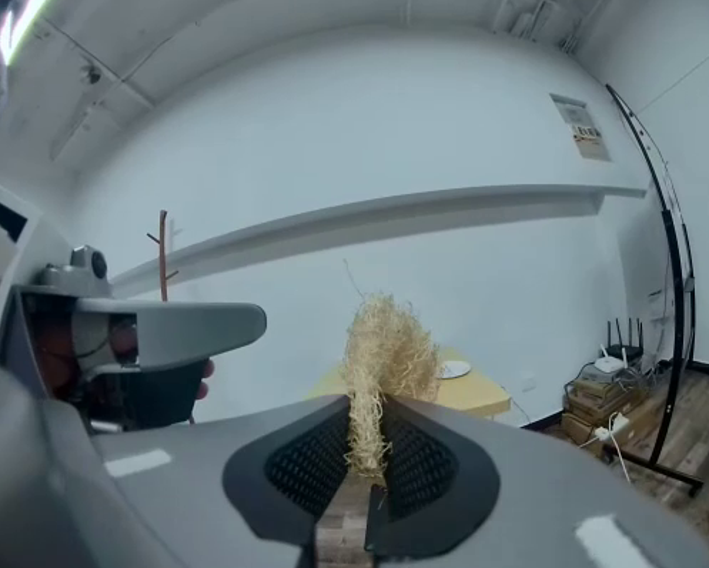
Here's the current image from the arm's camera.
Input: Is pixel x=221, y=127 further back in the scene than pixel x=417, y=157?
Output: yep
Input: what is distance of pixel x=314, y=353 to the camera
Reply in plain English.
Output: In camera coordinates, pixel x=314, y=353 has a depth of 1.103 m.
Input: Measure pixel x=314, y=353 to pixel x=334, y=137, straight line. Reply in plain English.
Output: From pixel x=314, y=353 to pixel x=334, y=137 it is 1.133 m.
Input: Given 0.6 m, is pixel x=554, y=191 nearer the camera than that?
Output: nope
Input: Checking: how far is pixel x=515, y=160 from pixel x=360, y=240? Reply in plain English.
Output: Going straight from pixel x=515, y=160 to pixel x=360, y=240 covers 0.939 m.
Input: Roughly how far is pixel x=417, y=157 from pixel x=221, y=127 in the actual scene? Reply in plain English.
Output: Pixel x=417, y=157 and pixel x=221, y=127 sit about 1.239 m from each other.
Input: what depth is pixel x=334, y=137 at
Reply in plain English.
Output: The range from the camera to pixel x=334, y=137 is 1.000 m.
